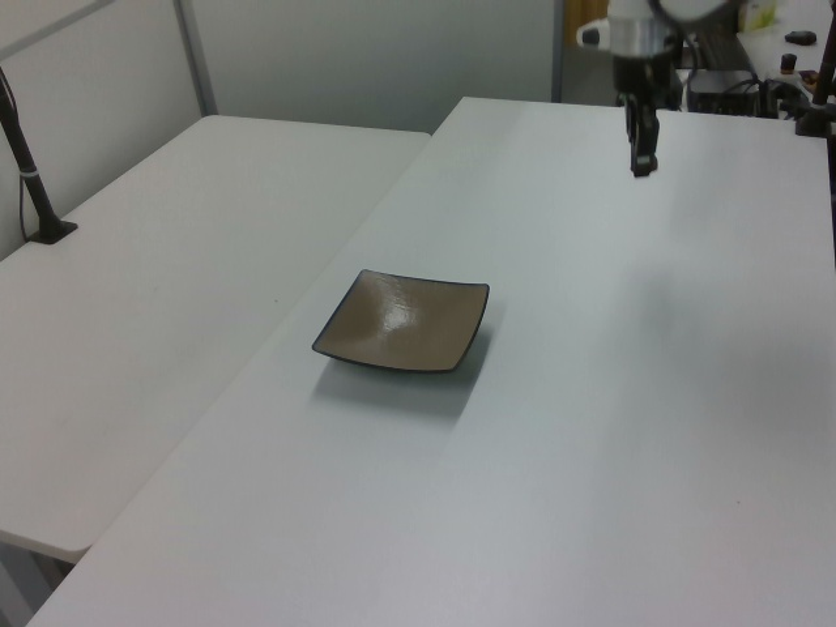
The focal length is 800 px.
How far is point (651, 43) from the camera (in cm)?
102.1
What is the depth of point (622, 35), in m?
1.028
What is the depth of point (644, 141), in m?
1.082
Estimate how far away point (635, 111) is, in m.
1.088
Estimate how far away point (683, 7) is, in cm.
89.0
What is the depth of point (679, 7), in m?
0.892
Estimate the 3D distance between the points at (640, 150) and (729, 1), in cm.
25.3
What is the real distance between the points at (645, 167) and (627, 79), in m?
0.134
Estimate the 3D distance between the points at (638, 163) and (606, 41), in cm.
17.9
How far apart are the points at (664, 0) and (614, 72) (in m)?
0.185
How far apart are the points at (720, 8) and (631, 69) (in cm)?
17.5
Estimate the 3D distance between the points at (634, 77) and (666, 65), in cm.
4.6
